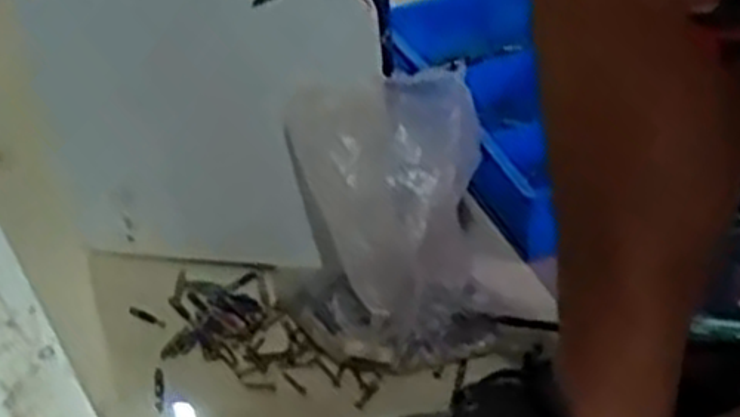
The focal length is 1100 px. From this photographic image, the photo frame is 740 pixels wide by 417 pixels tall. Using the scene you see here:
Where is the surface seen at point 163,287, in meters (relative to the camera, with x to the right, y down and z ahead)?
(-0.188, 0.072, 1.004)

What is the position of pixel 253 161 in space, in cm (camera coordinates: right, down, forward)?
(-12.1, -4.9, 115.2)

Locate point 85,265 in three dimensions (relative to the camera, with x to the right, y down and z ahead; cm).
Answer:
(-26.7, 5.3, 103.6)

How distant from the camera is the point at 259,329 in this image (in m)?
0.951

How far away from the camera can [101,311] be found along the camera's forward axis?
3.278ft

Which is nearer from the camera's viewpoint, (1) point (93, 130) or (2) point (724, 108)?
(2) point (724, 108)

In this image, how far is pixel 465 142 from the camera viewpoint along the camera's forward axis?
0.893 meters

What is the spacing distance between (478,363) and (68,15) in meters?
0.453

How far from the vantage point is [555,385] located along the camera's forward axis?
0.716 m

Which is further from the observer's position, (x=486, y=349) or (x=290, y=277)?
(x=290, y=277)

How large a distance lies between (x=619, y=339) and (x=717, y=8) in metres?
0.316

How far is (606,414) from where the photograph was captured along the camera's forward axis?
0.685m

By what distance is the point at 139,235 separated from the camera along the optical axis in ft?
3.374

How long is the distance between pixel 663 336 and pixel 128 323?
0.508 m

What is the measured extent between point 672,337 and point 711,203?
0.314ft

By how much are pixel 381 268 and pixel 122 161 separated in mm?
277

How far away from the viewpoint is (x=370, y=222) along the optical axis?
2.912ft

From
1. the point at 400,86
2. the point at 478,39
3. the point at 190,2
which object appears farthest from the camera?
the point at 478,39

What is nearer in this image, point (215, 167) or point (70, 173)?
point (70, 173)

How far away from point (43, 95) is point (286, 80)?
0.312 metres

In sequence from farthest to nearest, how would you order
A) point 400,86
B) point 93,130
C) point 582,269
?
point 93,130
point 400,86
point 582,269

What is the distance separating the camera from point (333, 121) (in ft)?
2.825

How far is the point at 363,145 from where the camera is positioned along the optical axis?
2.871 feet
